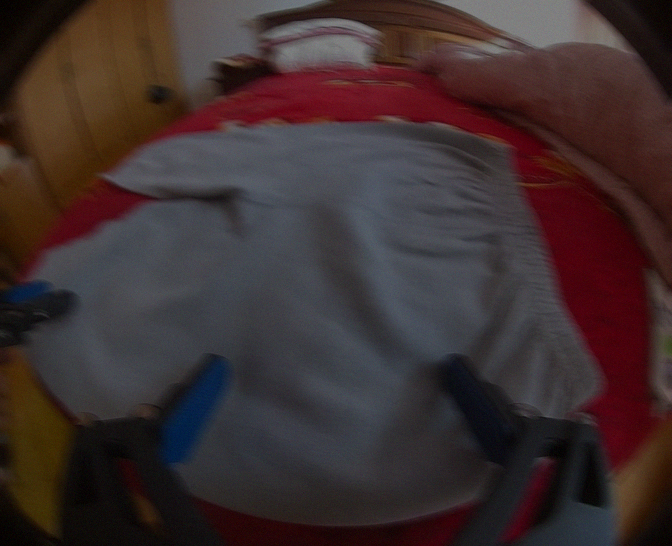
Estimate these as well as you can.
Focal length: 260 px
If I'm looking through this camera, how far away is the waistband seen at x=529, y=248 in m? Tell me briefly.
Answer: That's 0.139 m.
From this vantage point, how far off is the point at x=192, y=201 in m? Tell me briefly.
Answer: Roughly 0.193 m.
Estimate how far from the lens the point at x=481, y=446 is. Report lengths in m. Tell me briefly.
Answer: It's 0.063 m away.
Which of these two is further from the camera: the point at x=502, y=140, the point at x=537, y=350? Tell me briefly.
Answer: That's the point at x=502, y=140.
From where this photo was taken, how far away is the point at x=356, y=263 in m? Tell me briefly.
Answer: Around 0.138 m.
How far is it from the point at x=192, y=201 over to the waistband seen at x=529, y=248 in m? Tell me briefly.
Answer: They're about 0.267 m apart.
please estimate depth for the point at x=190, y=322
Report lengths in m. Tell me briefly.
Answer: 0.126 m.
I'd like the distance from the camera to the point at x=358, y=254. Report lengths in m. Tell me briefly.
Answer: I'd estimate 0.141 m.
